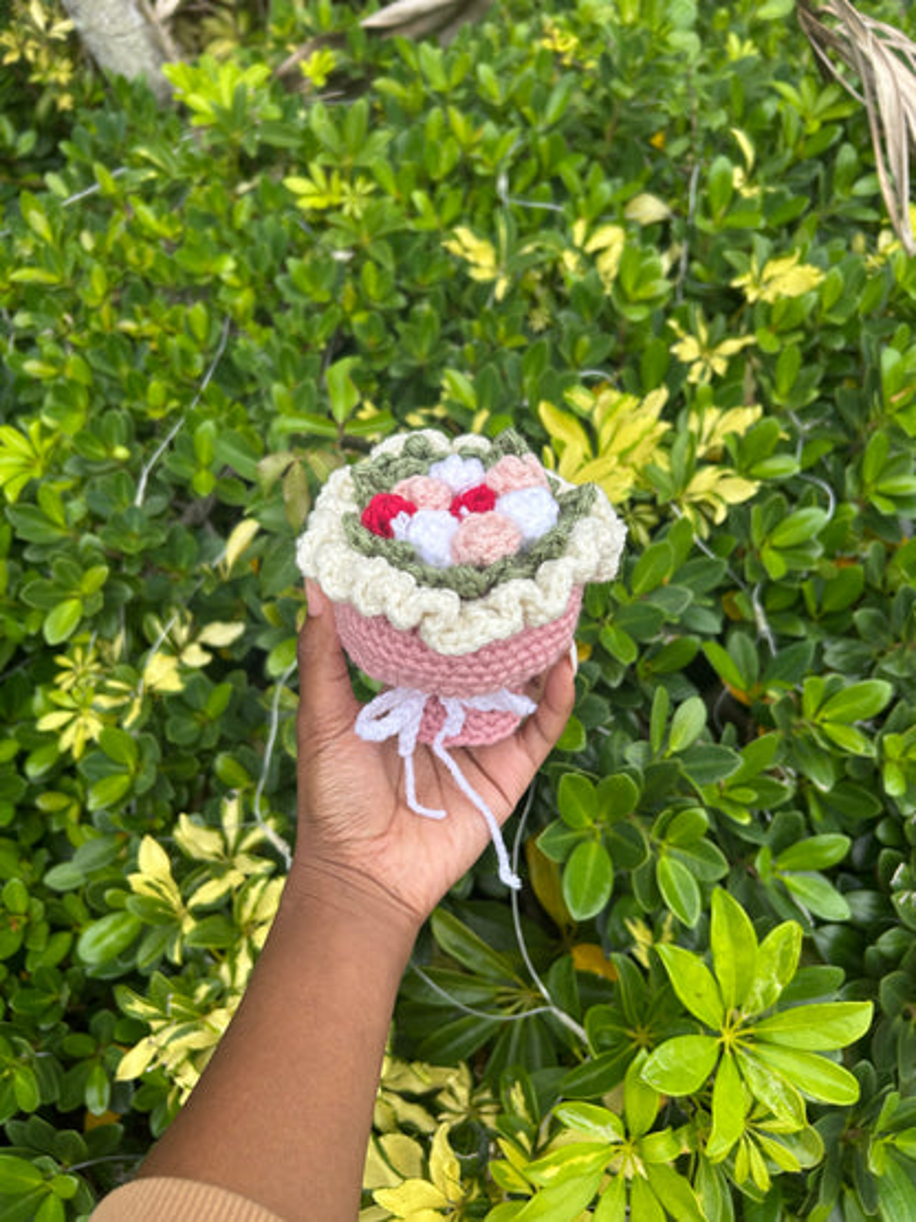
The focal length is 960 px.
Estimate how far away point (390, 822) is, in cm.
39.3
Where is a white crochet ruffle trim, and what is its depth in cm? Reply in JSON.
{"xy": [445, 604], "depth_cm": 33.3}
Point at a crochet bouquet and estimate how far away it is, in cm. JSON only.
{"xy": [456, 588], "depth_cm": 34.8}
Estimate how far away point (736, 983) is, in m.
0.308
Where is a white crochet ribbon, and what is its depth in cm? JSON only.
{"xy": [408, 729], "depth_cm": 38.9}
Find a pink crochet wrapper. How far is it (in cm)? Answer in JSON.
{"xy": [456, 670], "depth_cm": 35.4}
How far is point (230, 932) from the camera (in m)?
0.405
